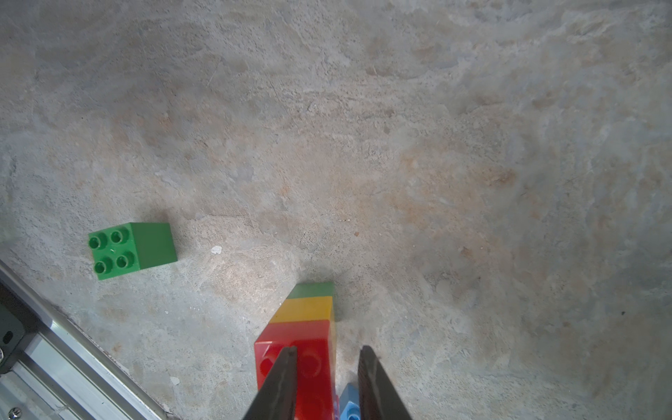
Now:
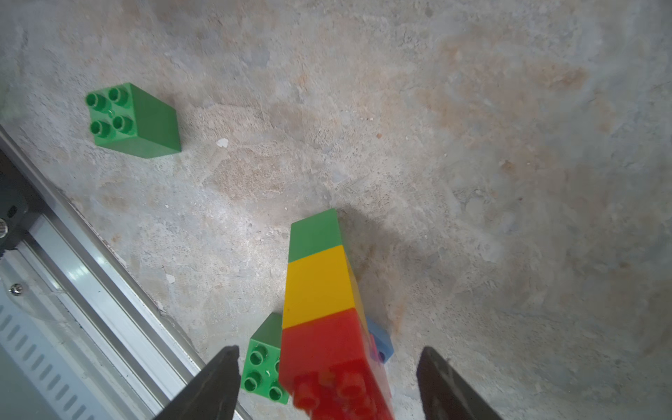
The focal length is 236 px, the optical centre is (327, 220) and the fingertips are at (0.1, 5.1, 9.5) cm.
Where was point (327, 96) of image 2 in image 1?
[308, 203]
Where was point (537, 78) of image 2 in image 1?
[479, 178]
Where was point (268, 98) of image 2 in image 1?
[256, 208]
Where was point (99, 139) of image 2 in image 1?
[104, 275]
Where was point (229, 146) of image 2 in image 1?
[223, 252]
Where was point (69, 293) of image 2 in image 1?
[71, 409]
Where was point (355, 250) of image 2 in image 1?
[346, 334]
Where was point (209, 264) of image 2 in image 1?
[212, 362]
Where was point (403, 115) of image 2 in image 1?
[375, 215]
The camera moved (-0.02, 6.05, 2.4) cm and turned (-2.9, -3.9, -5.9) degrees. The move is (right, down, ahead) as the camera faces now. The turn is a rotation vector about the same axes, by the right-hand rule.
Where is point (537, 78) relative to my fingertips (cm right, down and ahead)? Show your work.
Match in image 1: (479, 178)
Lens distortion: small
With the camera's turn undone = (479, 178) rotated by (2.9, 3.9, 5.9) degrees = (509, 181)
Shift in y = 181 − 78 = 103 px
Pixels from centre = 181 − 220 = -39 px
Depth = (focal length × move down − pixels from centre × move ahead) / shift = (236 × 6.05 − (-39) × 2.4) / 103 = (1427.8 − (-93.6)) / 103 = 1521.4 / 103 = 14.8 cm
Right of the camera ≈ 13.2 cm
Down from the camera ≈ -8.4 cm
Offset = (right, down, depth) − fingertips = (13.2, -8.4, 14.8) − (0.1, 5.1, 9.5) = (13.1, -13.5, 5.3) cm
If I closed now, would that point be between the fingertips? no
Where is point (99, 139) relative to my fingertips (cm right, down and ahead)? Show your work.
Match in image 1: (104, 275)
Lens distortion: small, but non-square pixels can throw off triangulation
Depth by eye ≈ 15.4 cm
Right of the camera ≈ -14.9 cm
Down from the camera ≈ -5.0 cm
Offset = (right, down, depth) − fingertips = (-14.9, -5.0, 15.4) − (0.1, 5.1, 9.5) = (-15.0, -10.1, 5.9) cm
If I closed now, would that point be between the fingertips? no
